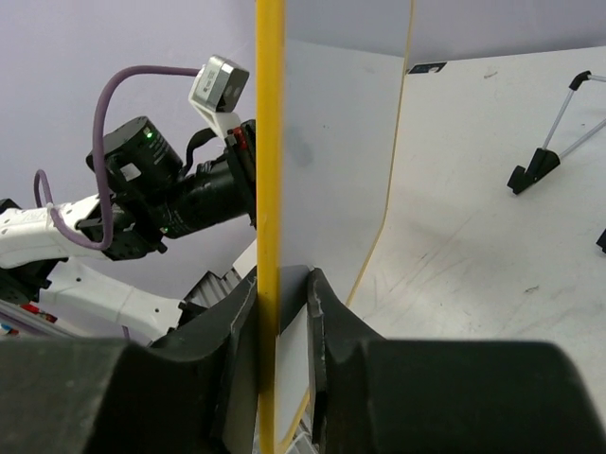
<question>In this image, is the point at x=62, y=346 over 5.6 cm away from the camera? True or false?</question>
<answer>False.</answer>
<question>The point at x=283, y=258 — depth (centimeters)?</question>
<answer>12.0 cm.</answer>
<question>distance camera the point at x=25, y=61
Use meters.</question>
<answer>0.657 m.</answer>
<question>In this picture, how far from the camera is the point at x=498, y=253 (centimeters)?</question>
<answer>48.3 cm.</answer>
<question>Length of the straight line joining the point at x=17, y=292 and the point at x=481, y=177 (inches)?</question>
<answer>27.3 in.</answer>
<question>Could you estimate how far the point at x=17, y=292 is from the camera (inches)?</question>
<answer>19.4 in.</answer>
